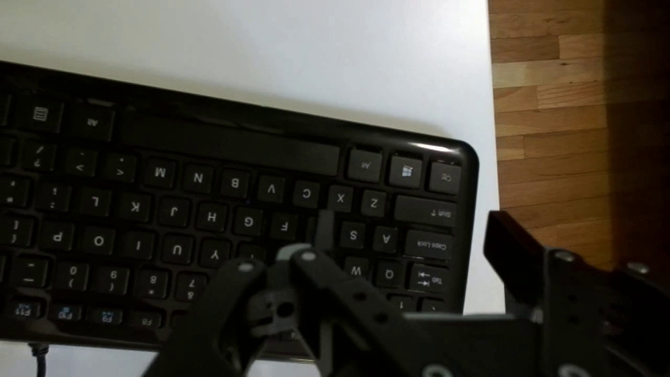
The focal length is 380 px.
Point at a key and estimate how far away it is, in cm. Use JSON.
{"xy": [387, 240], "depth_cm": 21.4}
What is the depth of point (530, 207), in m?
1.008
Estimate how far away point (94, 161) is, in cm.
19.4
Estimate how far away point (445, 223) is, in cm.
21.9
